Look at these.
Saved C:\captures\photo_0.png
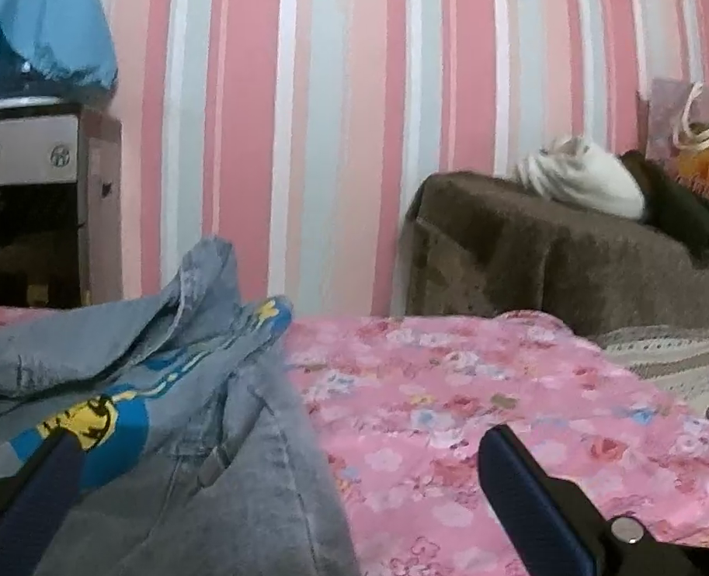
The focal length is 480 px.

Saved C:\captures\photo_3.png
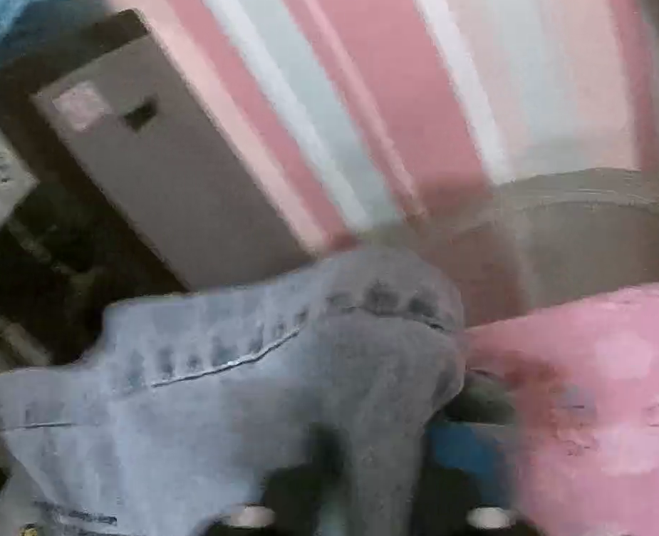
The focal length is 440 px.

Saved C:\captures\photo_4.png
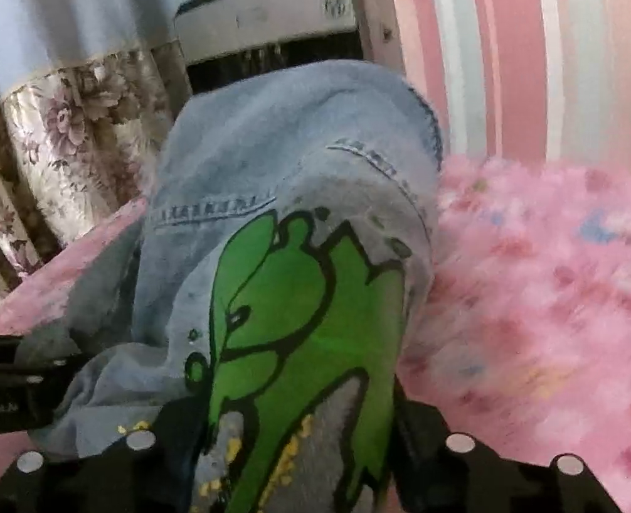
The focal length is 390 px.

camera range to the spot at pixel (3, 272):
48.1 centimeters.
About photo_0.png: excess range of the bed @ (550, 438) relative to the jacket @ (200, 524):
17.1 centimeters.
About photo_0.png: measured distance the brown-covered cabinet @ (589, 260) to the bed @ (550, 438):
42.0 centimeters.
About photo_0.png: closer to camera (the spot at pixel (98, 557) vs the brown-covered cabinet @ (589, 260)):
The spot at pixel (98, 557).
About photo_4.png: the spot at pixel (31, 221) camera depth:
54.3 centimeters.
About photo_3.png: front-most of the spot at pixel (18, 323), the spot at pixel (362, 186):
The spot at pixel (18, 323).
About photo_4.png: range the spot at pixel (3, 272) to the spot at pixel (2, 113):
28.4 centimeters.
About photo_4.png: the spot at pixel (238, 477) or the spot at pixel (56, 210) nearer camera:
The spot at pixel (238, 477).
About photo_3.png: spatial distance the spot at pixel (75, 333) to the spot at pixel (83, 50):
36.7 centimeters.
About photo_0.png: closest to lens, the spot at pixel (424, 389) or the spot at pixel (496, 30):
The spot at pixel (424, 389).
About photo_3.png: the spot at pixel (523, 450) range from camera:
14.5 centimeters.
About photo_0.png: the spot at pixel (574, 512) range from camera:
7.8 centimeters.
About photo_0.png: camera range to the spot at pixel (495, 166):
112.8 centimeters.
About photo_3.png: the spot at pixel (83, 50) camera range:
40.6 centimeters.
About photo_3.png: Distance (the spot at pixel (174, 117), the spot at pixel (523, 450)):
55.4 centimeters.
